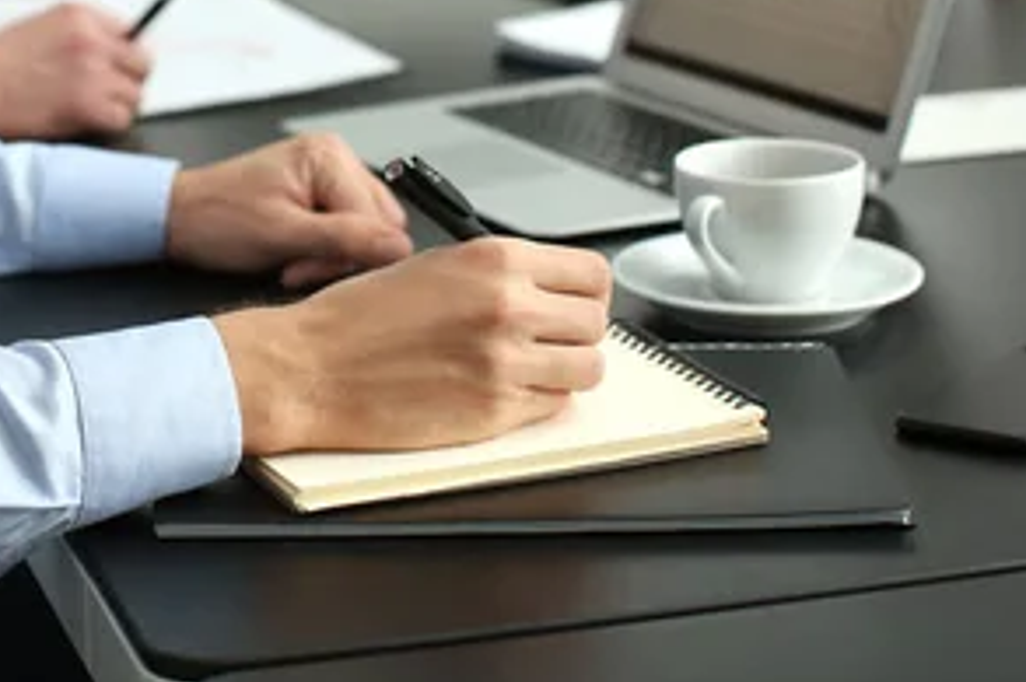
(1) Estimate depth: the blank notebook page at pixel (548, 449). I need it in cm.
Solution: 155.4 cm
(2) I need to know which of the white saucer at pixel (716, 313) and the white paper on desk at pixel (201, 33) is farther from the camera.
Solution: the white paper on desk
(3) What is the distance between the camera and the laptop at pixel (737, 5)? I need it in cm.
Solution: 204.8 cm
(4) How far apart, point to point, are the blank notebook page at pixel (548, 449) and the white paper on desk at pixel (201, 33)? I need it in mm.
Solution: 778 mm
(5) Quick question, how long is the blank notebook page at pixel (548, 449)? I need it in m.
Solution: 0.213 m
